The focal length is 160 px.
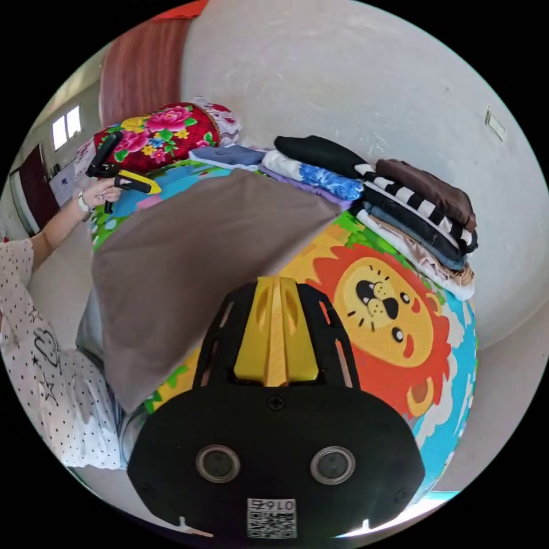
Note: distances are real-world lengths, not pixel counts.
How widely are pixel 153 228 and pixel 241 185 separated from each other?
324 mm

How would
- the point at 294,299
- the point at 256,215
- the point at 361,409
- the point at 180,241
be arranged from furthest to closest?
1. the point at 256,215
2. the point at 180,241
3. the point at 294,299
4. the point at 361,409

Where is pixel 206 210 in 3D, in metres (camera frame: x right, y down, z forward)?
(-0.194, -0.190, 0.400)

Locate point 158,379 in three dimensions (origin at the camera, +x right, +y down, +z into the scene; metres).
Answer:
(-0.182, 0.154, 0.179)

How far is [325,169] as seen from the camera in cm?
45.4

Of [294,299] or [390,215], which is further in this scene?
[390,215]

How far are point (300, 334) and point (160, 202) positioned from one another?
0.574 metres

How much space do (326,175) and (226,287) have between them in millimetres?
462

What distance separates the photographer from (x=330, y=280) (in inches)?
12.85

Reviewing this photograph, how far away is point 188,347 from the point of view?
21.4 cm

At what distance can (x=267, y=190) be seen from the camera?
0.489 meters

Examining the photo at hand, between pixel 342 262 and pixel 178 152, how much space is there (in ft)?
3.188

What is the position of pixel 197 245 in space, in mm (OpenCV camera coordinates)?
(-173, -75, 324)

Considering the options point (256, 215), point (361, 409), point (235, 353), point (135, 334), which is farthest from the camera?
point (256, 215)

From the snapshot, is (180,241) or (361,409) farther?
(180,241)

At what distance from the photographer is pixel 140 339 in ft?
0.664

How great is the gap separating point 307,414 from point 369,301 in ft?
1.067

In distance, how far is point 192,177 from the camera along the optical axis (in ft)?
1.805

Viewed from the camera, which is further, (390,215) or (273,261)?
(390,215)

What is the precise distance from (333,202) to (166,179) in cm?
70.0

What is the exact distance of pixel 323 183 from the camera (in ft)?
1.496

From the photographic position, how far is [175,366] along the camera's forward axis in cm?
19.7

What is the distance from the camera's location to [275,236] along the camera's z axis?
1.221 feet
